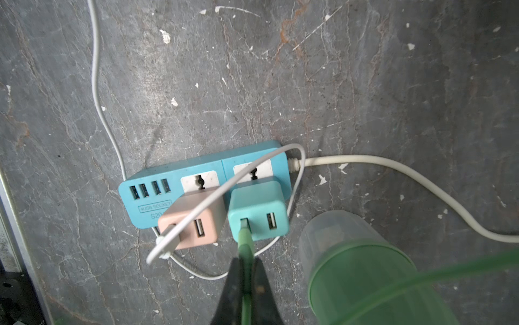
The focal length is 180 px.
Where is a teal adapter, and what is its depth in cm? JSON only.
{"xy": [256, 203], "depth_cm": 12.1}
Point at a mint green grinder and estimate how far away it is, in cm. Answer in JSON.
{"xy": [352, 263], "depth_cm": 13.3}
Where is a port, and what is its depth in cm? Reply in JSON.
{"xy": [271, 218], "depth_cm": 12.1}
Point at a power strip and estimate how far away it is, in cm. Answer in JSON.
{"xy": [150, 191], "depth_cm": 16.6}
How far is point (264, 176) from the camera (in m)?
0.157
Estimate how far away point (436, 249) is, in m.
0.211
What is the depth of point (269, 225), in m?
0.122
